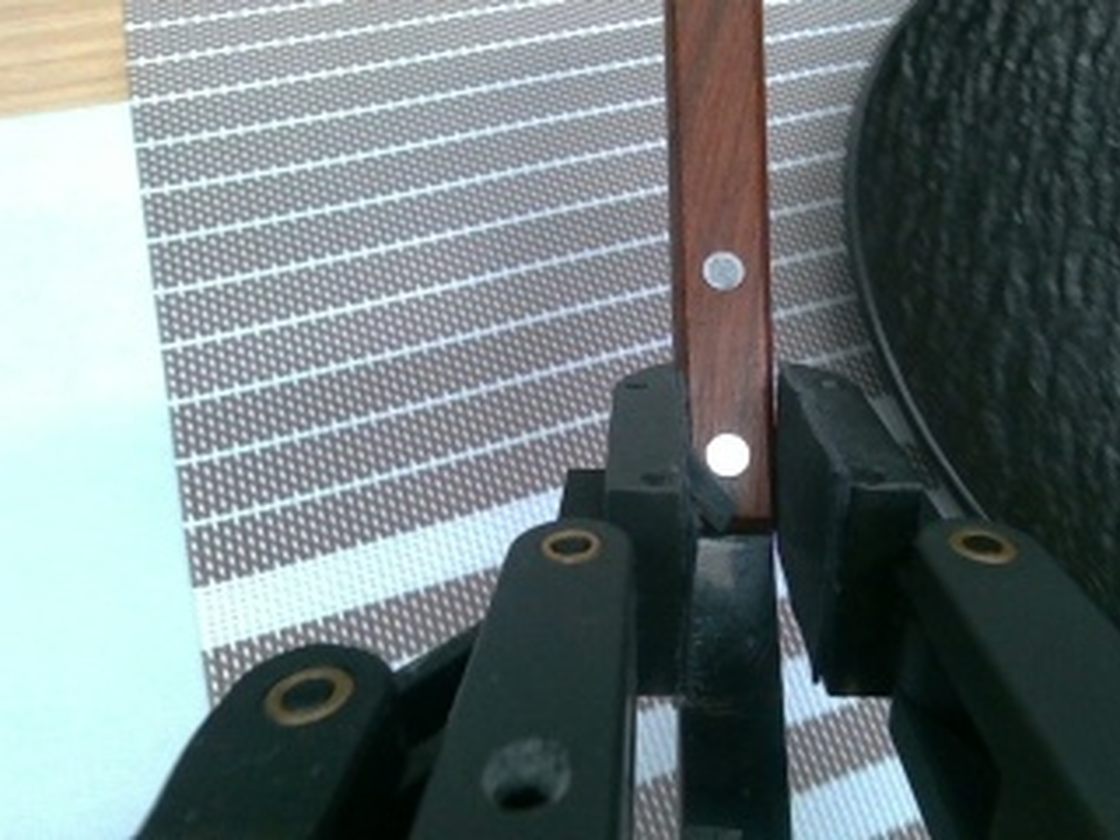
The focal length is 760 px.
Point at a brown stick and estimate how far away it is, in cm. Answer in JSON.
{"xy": [736, 390], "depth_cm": 9.6}
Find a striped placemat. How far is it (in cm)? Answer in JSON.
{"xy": [400, 148], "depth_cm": 17.4}
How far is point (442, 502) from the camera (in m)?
0.148
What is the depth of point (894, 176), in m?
0.161
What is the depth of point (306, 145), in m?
0.172
